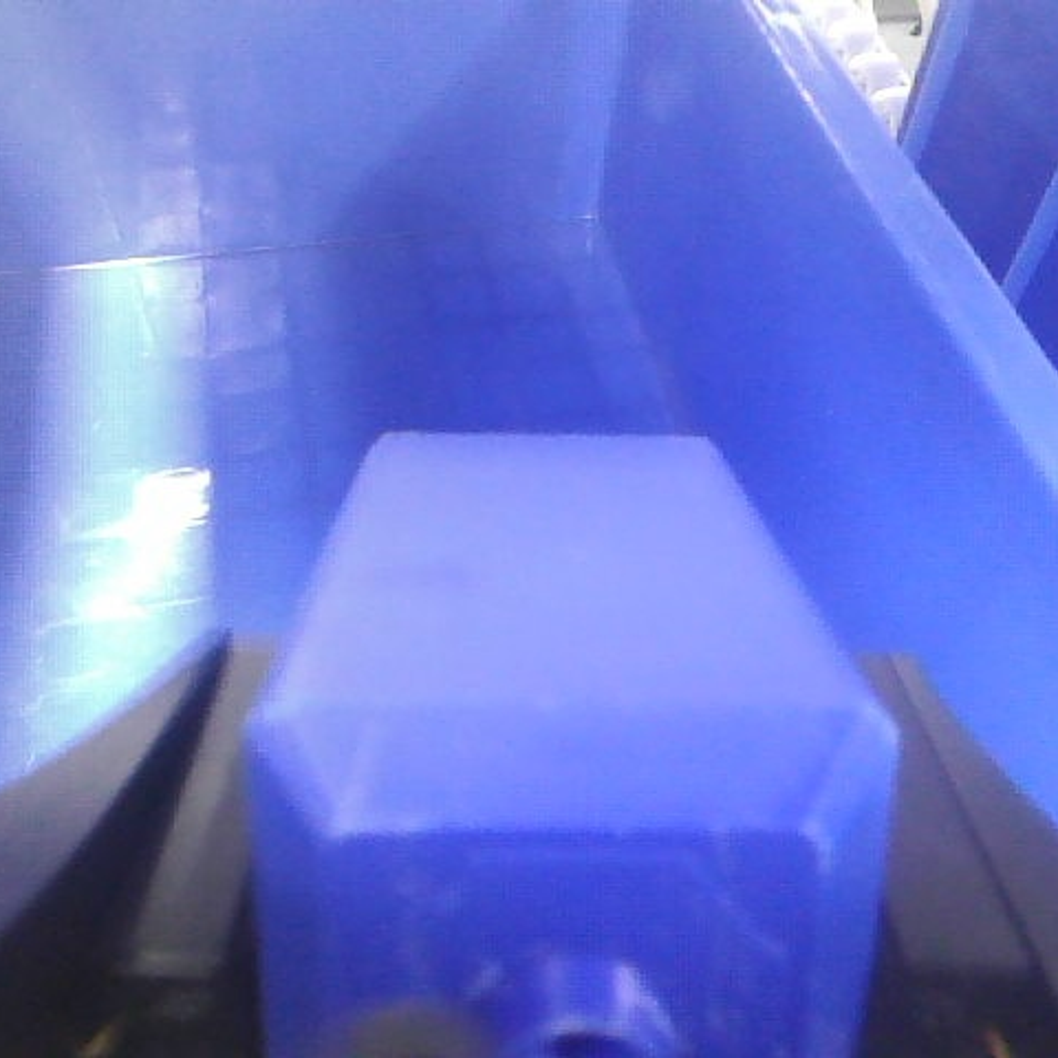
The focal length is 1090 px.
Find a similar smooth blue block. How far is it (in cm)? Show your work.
Position in the image: (552, 664)
Edge pixels: (250, 746), (898, 746)
Apparent span = 898 − 250 = 648 px
Actual span ≈ 4.3 cm
Distance = focal length × actual span / apparent span = 1090 × 4.3 / 648 = 7.2 cm
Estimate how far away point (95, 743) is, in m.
0.09
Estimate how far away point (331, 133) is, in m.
0.47
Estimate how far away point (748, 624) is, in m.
0.09
